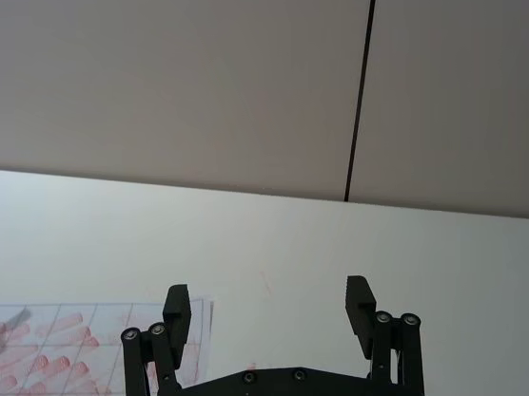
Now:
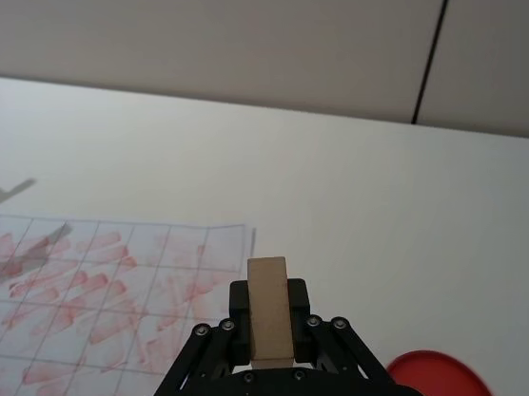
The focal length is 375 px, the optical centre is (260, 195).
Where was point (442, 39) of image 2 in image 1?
[361, 133]
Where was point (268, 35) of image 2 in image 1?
[218, 130]
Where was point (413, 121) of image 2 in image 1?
[345, 198]
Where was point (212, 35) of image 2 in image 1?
[168, 129]
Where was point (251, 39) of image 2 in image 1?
[203, 133]
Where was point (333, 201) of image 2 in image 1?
[281, 272]
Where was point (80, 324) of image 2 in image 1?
out of view
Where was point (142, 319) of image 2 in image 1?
out of view
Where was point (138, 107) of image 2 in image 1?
[98, 193]
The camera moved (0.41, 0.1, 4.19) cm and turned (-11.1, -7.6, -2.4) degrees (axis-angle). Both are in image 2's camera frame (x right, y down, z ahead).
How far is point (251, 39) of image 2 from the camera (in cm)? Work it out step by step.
Same point in image 1: (203, 133)
Lens distortion: small
Corrected for the turn = (203, 133) rotated by (11.1, 7.6, 2.4) degrees = (256, 55)
Disparity in y = 55 − 39 = 16 px
Pixels from centre = 55 − 195 = -140 px
Depth = (focal length × move down − pixels from centre × move ahead) ÷ disparity = (375 × 0.1 − (-140) × 4.19) ÷ 16 = (37.5 − (-586.6)) ÷ 16 = 624.1 ÷ 16 = 39.0 cm
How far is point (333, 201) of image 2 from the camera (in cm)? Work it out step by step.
Same point in image 1: (281, 272)
Lens distortion: small
Corrected for the turn = (281, 272) rotated by (11.1, 7.6, 2.4) degrees = (329, 201)
Disparity in x = 329 − 333 = -4 px, too small to triangulate
Estimated depth ≈ 31.6 cm
